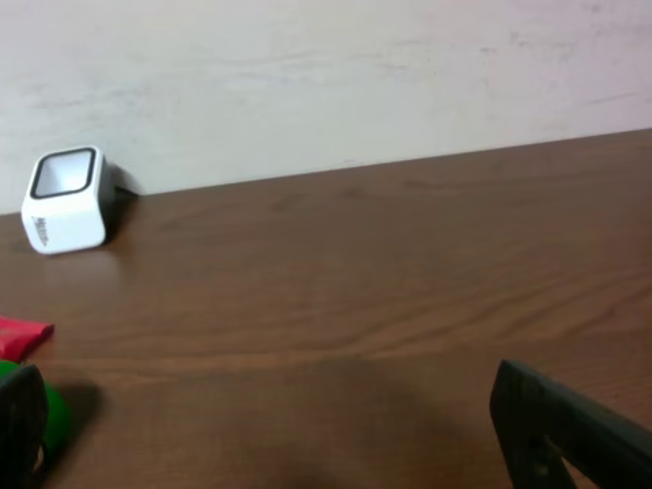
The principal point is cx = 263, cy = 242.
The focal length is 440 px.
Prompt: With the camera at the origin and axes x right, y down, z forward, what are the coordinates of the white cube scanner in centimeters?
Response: [-21.7, -5.7, 49.3]

